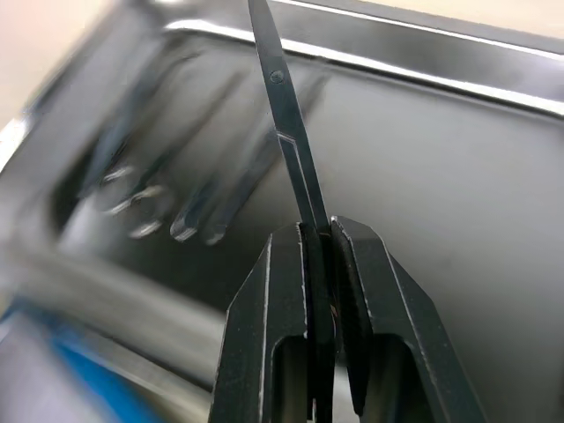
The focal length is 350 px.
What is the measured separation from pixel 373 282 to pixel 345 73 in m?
0.154

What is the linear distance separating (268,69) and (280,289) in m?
0.072

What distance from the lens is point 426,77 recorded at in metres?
0.179

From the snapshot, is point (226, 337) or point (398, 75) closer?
point (226, 337)

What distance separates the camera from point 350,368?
2.57 inches

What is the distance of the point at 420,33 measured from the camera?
0.171m

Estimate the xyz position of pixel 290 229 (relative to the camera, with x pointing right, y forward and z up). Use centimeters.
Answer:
(0.2, 8.4, -0.5)

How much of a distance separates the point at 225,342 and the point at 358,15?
6.91 inches

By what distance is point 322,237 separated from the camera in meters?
0.087

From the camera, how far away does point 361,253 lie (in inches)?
2.80

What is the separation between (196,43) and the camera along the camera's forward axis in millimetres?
205

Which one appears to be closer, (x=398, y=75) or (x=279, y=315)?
(x=279, y=315)

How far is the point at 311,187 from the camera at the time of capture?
0.312ft

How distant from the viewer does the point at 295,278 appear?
0.066 metres

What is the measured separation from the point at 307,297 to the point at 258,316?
1.0cm

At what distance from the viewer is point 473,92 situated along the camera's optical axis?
0.176 m

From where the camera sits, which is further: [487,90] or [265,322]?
[487,90]

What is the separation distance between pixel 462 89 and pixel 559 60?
4.1cm

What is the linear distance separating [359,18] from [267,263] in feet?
0.512

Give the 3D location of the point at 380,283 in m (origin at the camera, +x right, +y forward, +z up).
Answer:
(0.018, 0.065, -0.014)

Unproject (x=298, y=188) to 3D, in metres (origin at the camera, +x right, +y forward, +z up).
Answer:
(0.005, 0.099, 0.006)
